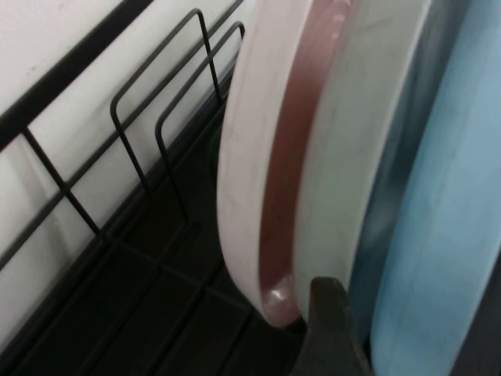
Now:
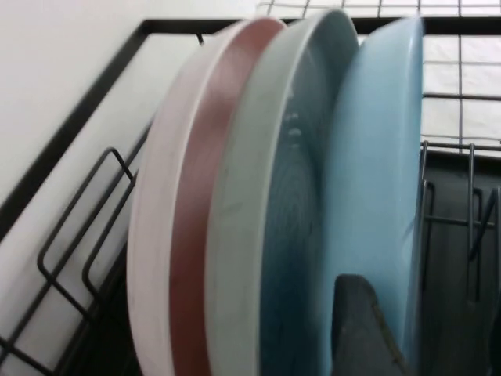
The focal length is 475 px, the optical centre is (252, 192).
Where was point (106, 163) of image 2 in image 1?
[186, 28]
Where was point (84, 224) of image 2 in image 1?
[153, 89]
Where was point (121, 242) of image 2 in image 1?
[184, 121]
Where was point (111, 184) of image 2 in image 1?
[186, 55]
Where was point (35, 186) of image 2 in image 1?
[117, 30]
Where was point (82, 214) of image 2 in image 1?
[154, 78]
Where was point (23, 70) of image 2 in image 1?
out of view
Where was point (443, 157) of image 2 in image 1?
out of view
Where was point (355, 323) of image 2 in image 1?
on the gripper
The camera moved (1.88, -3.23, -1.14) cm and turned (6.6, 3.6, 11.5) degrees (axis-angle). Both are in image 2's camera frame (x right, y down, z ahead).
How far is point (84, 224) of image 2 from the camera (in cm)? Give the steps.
Same point in image 1: (153, 89)
Lens distortion: small
Without the rotation = (153, 89) rotated by (-6.6, -3.6, -11.5) degrees = (110, 168)
Parallax in y = 168 - 224 = -56 px
Pixels from centre = 168 - 192 = -24 px
Depth = (focal length * move down - pixels from centre * move ahead) / parallax = (475 * (-3.23) - (-24) * (-1.14)) / (-56) = (-1534.25 - 27.36) / (-56) = -1561.61 / (-56) = 27.9 cm
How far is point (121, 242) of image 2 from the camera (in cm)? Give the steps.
Same point in image 1: (184, 121)
Lens distortion: small
Without the rotation = (184, 121) rotated by (-6.6, -3.6, -11.5) degrees = (147, 193)
Parallax in y = 193 - 242 = -49 px
Pixels from centre = 193 - 192 = 1 px
Depth = (focal length * move down - pixels from centre * move ahead) / parallax = (475 * (-3.23) - 1 * (-1.14)) / (-49) = (-1534.25 - (-1.14)) / (-49) = -1533.11 / (-49) = 31.3 cm
